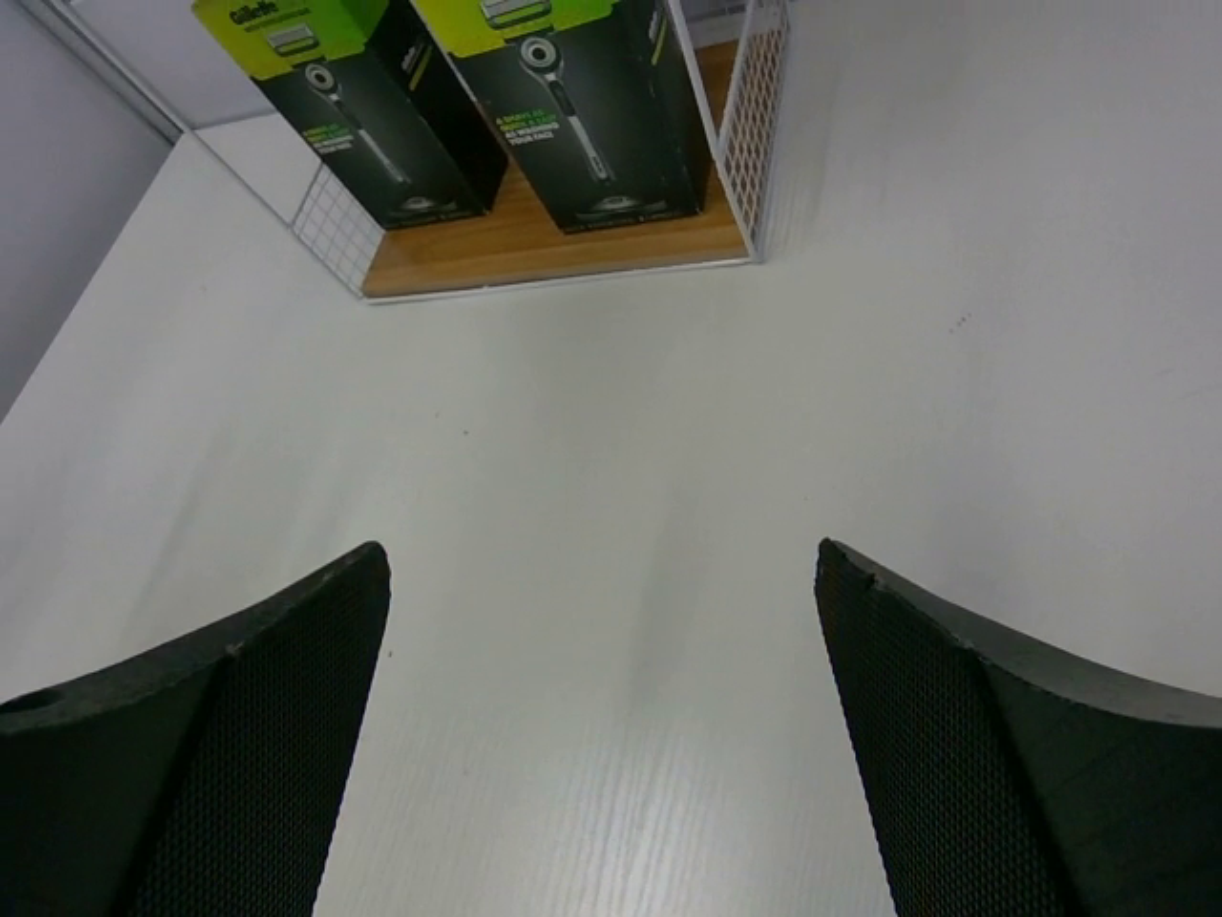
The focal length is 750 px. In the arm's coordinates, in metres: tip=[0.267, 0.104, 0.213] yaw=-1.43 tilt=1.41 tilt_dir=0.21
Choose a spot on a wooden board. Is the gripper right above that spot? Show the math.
Wooden board: at (516, 243)
Going straight down, the gripper lands at: (785, 736)
Error right in the picture: about -0.134 m
Error up in the picture: about 0.320 m
Picture right, in the arm's axes = (cos(yaw), sin(yaw)) = (cos(-1.43), sin(-1.43)) = (0.140, -0.990)
Picture up, in the arm's axes = (-sin(yaw), cos(yaw)) = (0.990, 0.140)
Move = error right * picture right + error up * picture up = -0.134 * (0.140, -0.990) + 0.320 * (0.990, 0.140) = (0.298, 0.177) m
Goal = tip + move = (0.267, 0.104) + (0.298, 0.177) = (0.565, 0.281) m
Distance to move = sqrt(0.298^2 + 0.177^2) = 0.347 m
Lined up (within 0.02 m)? 0.347 >= 0.02, so no
